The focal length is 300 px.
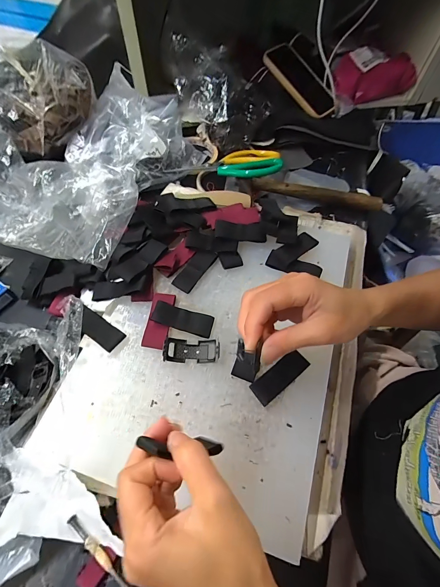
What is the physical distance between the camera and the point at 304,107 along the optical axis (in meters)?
0.57

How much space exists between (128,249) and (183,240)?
0.07m

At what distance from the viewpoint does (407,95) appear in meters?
0.63

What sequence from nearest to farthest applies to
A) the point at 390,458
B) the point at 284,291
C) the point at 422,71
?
the point at 284,291 → the point at 390,458 → the point at 422,71

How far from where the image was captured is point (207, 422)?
291 mm

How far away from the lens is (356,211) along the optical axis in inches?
19.34

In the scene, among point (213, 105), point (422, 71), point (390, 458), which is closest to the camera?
point (390, 458)

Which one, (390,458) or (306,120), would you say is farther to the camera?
(306,120)

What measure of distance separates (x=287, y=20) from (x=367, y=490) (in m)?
0.76

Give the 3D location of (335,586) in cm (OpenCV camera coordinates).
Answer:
(13.7, 34.8, 35.5)

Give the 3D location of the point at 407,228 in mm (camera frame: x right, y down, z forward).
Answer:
(459, -158, 732)

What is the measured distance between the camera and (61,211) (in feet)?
1.37

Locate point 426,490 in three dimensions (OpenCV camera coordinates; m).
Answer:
(0.168, 0.160, 0.244)

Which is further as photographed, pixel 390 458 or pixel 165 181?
pixel 165 181

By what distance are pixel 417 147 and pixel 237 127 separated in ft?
1.87

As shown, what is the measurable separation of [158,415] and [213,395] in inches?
2.23

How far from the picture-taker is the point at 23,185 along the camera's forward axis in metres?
0.43

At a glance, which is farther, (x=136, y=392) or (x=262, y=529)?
(x=136, y=392)

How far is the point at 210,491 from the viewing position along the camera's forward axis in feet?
0.57

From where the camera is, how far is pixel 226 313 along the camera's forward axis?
34.9 cm

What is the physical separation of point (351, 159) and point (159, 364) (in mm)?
512

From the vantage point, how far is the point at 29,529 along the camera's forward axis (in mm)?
263

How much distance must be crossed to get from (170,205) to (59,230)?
0.16m
